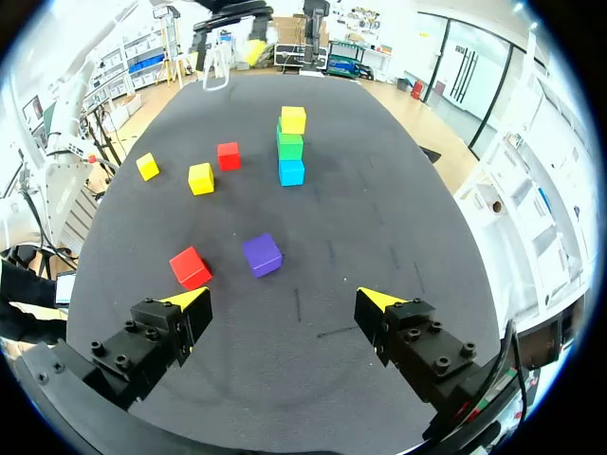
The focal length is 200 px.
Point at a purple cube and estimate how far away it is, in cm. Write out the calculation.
Pixel: (264, 256)
Endpoints: (256, 238), (270, 271)
Apparent span = √((270 - 256)² + (271 - 238)²) = 36 px
Actual span ≈ 3.6 cm
Depth = focal length · actual span / apparent span = 200 · 3.6 / 36 = 20.0 cm
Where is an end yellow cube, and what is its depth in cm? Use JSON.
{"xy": [148, 168], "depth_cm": 26.2}
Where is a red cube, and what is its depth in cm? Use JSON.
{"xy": [191, 270], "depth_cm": 17.1}
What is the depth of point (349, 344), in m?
0.17
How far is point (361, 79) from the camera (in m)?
3.26
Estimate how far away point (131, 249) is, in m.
0.20
